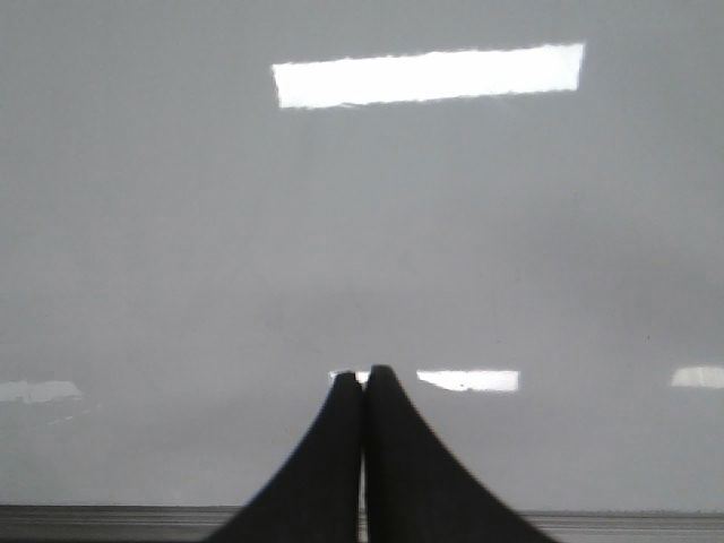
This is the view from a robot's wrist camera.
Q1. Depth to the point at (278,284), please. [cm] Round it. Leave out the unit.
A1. 33

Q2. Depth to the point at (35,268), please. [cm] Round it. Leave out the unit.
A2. 34

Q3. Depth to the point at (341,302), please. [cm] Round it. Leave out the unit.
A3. 33

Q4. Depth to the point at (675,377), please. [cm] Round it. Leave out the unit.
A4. 31

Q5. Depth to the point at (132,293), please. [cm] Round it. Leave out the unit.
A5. 33

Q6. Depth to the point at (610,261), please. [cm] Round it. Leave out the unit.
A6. 32

